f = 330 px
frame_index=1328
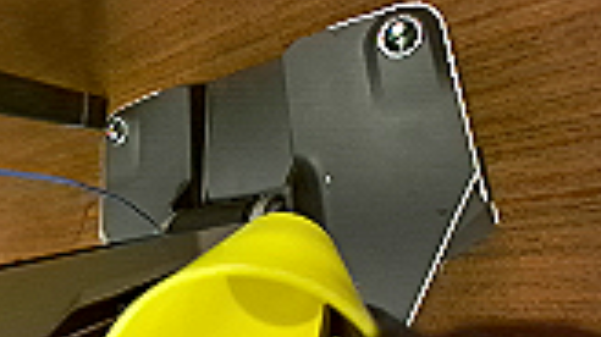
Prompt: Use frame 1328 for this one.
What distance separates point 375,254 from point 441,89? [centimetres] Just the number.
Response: 22.1

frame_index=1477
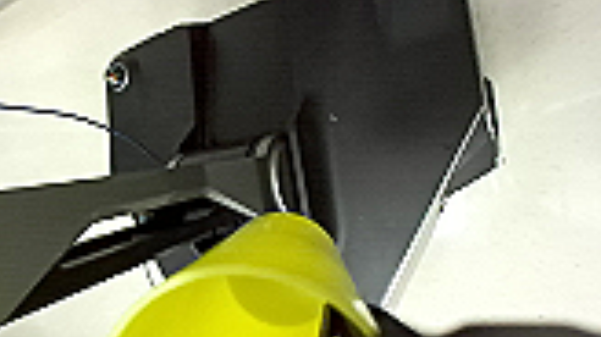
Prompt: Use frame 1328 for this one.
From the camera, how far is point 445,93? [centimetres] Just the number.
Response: 41.1

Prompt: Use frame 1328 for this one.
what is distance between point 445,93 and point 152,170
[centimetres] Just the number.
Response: 50.2

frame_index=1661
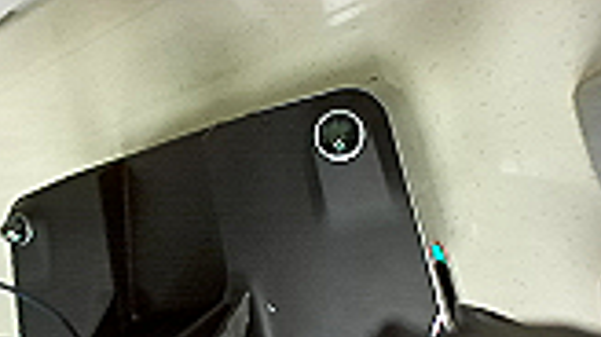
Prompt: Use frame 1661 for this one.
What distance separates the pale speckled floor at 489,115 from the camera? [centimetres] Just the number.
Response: 55.2

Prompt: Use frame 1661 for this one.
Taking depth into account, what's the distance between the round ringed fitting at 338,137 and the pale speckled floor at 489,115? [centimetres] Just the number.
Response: 34.7

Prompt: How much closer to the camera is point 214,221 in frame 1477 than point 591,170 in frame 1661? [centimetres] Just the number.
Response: 16.9

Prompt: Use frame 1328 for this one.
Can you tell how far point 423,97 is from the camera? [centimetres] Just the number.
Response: 42.1

